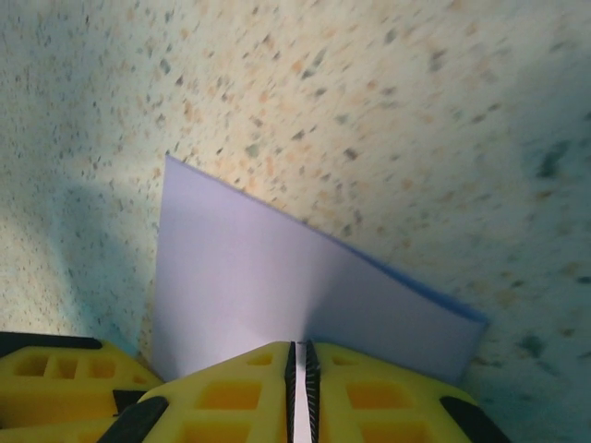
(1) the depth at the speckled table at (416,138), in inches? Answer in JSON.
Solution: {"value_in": 2.7}
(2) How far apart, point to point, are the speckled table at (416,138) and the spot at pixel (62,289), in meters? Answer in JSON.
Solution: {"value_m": 0.195}
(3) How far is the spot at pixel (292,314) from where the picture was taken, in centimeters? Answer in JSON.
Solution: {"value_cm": 9.5}
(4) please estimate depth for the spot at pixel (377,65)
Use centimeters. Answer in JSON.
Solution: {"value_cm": 6.9}
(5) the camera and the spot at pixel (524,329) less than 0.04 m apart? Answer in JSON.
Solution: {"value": false}
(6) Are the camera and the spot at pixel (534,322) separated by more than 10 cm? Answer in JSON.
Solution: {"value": false}
